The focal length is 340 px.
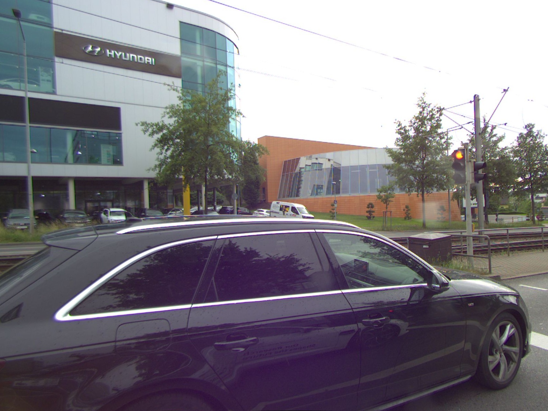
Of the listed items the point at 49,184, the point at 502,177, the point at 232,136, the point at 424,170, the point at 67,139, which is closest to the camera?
the point at 232,136

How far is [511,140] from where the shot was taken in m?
47.1

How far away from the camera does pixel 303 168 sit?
5959 cm

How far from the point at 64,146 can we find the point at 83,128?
2.06 m

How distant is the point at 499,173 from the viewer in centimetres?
3981

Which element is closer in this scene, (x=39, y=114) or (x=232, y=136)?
(x=232, y=136)

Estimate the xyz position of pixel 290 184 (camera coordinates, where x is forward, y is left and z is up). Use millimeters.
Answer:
(68325, -3534, 4096)

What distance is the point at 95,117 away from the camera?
1222 inches

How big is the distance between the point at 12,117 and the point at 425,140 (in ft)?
120

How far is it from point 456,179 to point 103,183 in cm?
4855

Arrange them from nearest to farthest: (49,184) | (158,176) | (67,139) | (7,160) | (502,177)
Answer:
(158,176), (7,160), (67,139), (502,177), (49,184)

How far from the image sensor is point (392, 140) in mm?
38845

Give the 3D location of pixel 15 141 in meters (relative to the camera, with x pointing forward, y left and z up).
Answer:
(28.53, 20.59, 4.88)

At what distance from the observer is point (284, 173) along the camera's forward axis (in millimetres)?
65086

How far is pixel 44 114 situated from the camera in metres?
29.3

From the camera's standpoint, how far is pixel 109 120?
31.6 m

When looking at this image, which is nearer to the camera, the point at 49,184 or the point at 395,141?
the point at 395,141

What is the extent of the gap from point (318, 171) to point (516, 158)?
32.4 meters

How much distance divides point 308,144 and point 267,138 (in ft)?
32.4

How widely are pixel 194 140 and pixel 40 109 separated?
48.4ft

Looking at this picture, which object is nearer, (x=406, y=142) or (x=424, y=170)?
(x=424, y=170)

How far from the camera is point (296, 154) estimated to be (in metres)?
67.2

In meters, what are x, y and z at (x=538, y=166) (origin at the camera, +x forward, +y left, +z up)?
(45.60, -37.61, 5.30)
